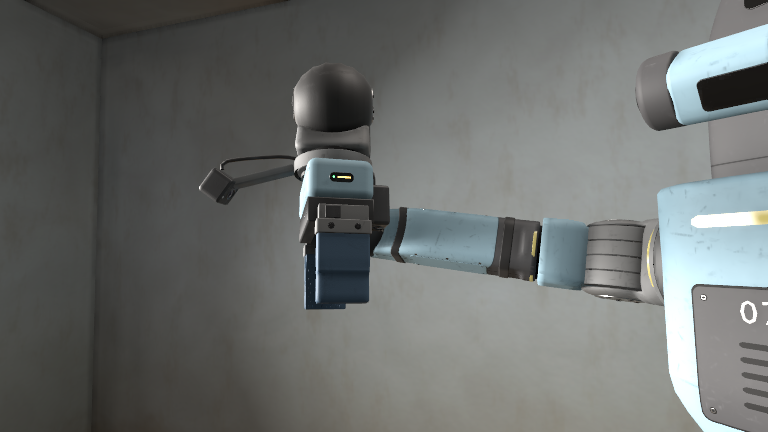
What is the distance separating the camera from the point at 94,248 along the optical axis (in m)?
2.96

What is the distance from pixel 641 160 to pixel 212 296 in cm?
237.6

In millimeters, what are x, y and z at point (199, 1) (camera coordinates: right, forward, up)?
(-1075, 2659, 1250)

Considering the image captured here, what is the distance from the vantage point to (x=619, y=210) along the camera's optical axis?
2.08 meters

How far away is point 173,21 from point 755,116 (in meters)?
3.11

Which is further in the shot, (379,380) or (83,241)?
(83,241)

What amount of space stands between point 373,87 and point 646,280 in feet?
6.79

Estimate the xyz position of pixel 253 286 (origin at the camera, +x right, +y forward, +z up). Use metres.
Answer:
(-0.747, 2.611, -0.403)

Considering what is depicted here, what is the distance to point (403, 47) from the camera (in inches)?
95.98

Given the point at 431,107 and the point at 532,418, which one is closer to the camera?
the point at 532,418

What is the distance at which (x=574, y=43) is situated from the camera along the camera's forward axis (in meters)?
2.18

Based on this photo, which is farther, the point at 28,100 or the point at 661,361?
the point at 28,100

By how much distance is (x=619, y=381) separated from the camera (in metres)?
2.03

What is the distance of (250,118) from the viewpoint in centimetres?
269.3

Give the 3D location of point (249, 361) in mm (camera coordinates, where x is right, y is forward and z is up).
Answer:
(-762, 2586, -825)

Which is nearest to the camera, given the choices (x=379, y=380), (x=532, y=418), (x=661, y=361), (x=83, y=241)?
(x=661, y=361)

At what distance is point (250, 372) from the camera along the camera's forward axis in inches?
101.53

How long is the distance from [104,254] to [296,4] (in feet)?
6.54

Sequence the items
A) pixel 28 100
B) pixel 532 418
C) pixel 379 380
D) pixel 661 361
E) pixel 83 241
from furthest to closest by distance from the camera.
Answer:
1. pixel 83 241
2. pixel 28 100
3. pixel 379 380
4. pixel 532 418
5. pixel 661 361

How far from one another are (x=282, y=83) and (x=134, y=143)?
110.4 centimetres

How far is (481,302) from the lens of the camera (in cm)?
222.8

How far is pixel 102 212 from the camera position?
117.37 inches

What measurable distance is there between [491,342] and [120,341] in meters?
2.28
